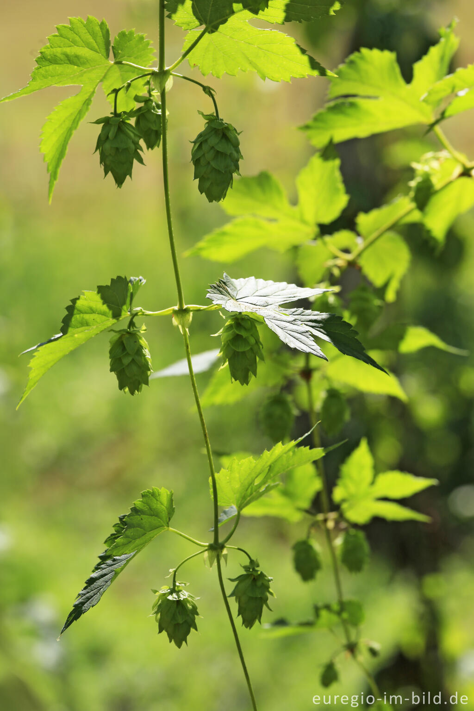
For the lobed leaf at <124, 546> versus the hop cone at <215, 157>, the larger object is the lobed leaf.
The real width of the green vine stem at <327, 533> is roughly 0.3 centimeters.
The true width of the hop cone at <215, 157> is 2.1 centimeters.
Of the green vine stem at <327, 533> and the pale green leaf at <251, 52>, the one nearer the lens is the pale green leaf.
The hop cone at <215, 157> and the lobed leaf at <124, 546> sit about 17.1 centimeters from each other.
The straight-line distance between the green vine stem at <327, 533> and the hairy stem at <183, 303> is 20.2 centimeters.
